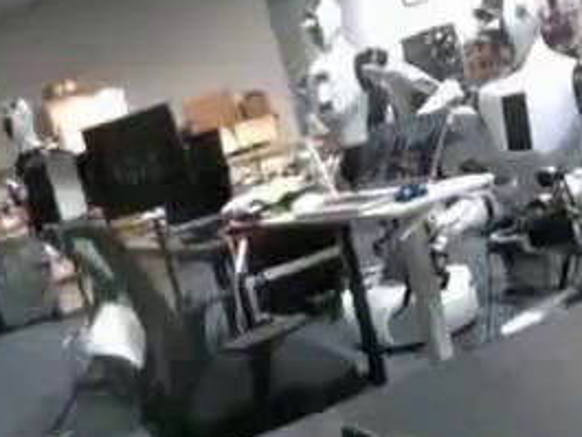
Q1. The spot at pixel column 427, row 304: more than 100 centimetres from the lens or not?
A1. yes

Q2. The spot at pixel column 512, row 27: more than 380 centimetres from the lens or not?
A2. no

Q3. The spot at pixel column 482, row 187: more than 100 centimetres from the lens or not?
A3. yes

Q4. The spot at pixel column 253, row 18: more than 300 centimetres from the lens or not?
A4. yes

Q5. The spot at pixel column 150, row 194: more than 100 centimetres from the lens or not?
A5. yes

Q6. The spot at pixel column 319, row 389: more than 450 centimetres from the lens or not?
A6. no

